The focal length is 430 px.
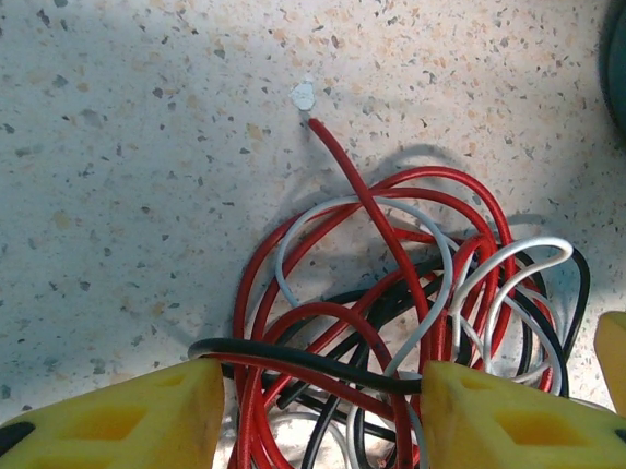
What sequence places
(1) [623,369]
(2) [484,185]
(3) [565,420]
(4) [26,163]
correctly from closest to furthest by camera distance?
1. (3) [565,420]
2. (4) [26,163]
3. (1) [623,369]
4. (2) [484,185]

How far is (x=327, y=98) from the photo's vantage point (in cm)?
12.5

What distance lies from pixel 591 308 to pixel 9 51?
218 mm

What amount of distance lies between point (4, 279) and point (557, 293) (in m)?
0.19

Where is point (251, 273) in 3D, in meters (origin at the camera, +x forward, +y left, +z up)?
(0.118, 0.017, -0.011)

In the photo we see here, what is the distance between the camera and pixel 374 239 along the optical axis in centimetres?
13.5

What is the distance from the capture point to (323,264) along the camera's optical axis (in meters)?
0.13

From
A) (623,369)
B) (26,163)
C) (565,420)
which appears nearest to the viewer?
(565,420)

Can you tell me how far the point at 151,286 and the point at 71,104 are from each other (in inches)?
1.89

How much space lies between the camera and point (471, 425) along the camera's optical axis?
0.215 feet

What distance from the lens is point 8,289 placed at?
9.7 centimetres

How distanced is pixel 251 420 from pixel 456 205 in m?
0.09

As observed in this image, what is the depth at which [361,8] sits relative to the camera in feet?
0.42

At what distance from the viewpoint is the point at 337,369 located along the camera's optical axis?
0.292 feet

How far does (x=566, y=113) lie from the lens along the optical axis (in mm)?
166

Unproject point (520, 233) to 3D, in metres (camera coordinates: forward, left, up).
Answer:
(0.160, -0.079, 0.000)

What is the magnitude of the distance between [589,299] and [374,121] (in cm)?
12.6

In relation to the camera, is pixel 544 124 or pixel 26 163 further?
pixel 544 124

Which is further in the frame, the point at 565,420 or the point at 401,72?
the point at 401,72

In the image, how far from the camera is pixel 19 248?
0.320ft

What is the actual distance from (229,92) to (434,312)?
3.34 inches

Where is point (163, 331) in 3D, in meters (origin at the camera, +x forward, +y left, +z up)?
(0.112, 0.039, -0.025)

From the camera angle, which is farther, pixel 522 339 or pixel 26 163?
pixel 522 339
